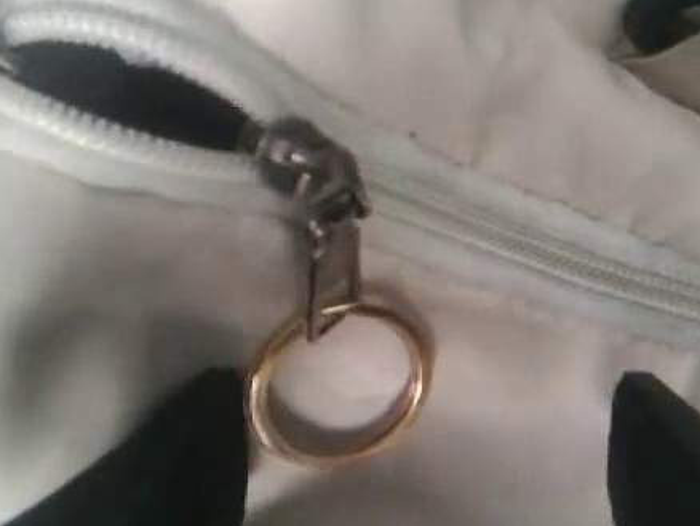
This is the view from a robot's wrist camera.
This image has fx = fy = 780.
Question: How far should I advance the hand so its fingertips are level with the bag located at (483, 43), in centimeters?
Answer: 2.7

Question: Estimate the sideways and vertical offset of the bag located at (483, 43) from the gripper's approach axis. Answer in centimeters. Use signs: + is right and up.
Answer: [0.9, 5.3]

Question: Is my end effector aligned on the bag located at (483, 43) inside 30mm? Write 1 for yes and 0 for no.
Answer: 0

